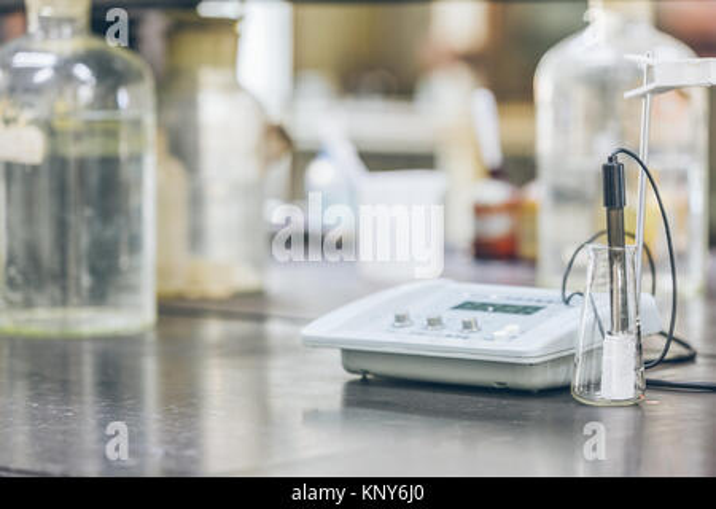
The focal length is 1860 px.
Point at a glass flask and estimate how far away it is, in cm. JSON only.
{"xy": [209, 167], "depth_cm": 212.4}
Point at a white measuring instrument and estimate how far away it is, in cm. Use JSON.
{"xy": [462, 334], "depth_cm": 142.9}
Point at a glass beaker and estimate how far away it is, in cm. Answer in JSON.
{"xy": [610, 331], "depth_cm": 137.8}
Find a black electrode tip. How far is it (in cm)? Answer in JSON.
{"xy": [614, 183], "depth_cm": 135.7}
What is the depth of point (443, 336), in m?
1.432
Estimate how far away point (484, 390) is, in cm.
144.2
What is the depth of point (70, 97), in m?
1.792
